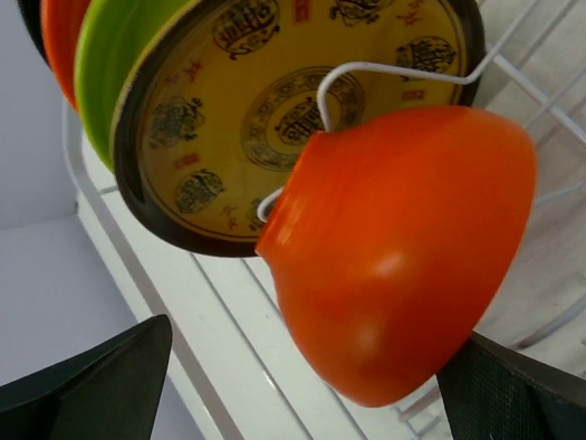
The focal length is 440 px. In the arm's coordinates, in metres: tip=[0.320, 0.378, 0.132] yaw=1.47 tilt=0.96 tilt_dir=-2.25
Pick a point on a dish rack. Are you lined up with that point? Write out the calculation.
Dish rack: pixel (565, 67)
Going straight down, the gripper lands at: (298, 320)
Offset right in the picture ≈ 0.023 m
Offset up in the picture ≈ 0.081 m
Picture right, in the arm's axes = (cos(yaw), sin(yaw)) = (cos(1.47), sin(1.47)) = (0.101, 0.995)
Picture up, in the arm's axes = (-sin(yaw), cos(yaw)) = (-0.995, 0.101)
Move = offset right × picture right + offset up × picture up = 0.023 × (0.101, 0.995) + 0.081 × (-0.995, 0.101) = (-0.078, 0.031) m
Goal = tip + move = (0.320, 0.378) + (-0.078, 0.031) = (0.242, 0.409) m
Length of the move = √((-0.078)² + 0.031²) = 0.084 m
Lined up (within 0.02 m)? 0.084 ≥ 0.02, so no
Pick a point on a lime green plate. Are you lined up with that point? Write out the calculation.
Lime green plate: pixel (123, 20)
Going straight down, the gripper lands at: (298, 320)
Offset right in the picture ≈ -0.056 m
Offset up in the picture ≈ 0.094 m
Picture right, in the arm's axes = (cos(yaw), sin(yaw)) = (cos(1.47), sin(1.47)) = (0.101, 0.995)
Picture up, in the arm's axes = (-sin(yaw), cos(yaw)) = (-0.995, 0.101)
Move = offset right × picture right + offset up × picture up = -0.056 × (0.101, 0.995) + 0.094 × (-0.995, 0.101) = (-0.099, -0.046) m
Goal = tip + move = (0.320, 0.378) + (-0.099, -0.046) = (0.221, 0.332) m
Length of the move = √((-0.099)² + (-0.046)²) = 0.109 m
Lined up (within 0.02 m)? 0.109 ≥ 0.02, so no
